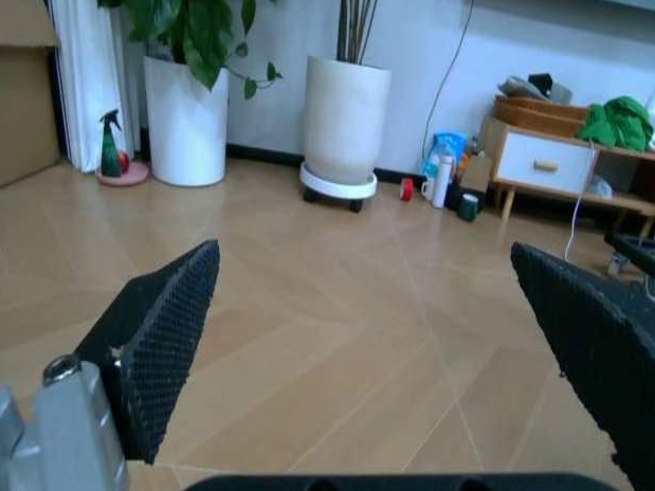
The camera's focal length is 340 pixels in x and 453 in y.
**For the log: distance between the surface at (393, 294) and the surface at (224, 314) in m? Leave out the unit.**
0.56

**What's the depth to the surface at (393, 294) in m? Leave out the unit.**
1.18

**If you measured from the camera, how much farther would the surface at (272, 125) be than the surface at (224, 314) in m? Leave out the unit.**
1.12

